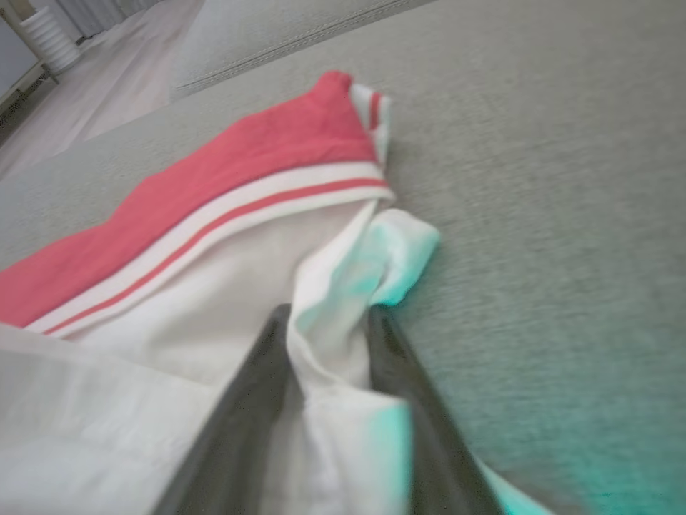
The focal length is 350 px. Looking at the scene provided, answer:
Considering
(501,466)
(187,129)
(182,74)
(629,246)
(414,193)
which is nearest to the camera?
(501,466)

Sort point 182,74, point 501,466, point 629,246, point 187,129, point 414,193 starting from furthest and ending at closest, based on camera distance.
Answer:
point 182,74
point 187,129
point 414,193
point 629,246
point 501,466

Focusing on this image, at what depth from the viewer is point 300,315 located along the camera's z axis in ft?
0.298

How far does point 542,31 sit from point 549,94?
0.054m

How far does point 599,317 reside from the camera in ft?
0.273

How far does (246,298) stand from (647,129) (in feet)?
0.437

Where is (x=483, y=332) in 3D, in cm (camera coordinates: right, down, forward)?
(3.5, 1.9, 8.8)

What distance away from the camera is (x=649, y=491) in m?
0.062

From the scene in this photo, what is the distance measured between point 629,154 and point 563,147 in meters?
0.018

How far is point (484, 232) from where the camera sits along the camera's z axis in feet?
0.345

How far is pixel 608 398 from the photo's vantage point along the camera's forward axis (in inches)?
2.88

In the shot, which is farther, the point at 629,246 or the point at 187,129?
the point at 187,129

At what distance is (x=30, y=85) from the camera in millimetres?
2263

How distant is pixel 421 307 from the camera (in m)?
0.098

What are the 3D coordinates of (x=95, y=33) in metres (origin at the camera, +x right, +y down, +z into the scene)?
(-2.170, -1.971, 3.063)

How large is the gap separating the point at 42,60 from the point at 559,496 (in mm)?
3282

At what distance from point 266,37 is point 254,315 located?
16.30 inches

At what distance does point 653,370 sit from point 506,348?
1.13 inches

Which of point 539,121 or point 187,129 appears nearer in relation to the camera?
point 539,121

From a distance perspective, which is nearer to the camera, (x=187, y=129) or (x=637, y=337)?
(x=637, y=337)

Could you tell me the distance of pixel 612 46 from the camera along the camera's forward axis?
0.472 ft

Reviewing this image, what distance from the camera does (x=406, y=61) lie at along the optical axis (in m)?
0.183

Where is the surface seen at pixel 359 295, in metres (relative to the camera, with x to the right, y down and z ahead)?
(0.004, 0.011, 0.099)
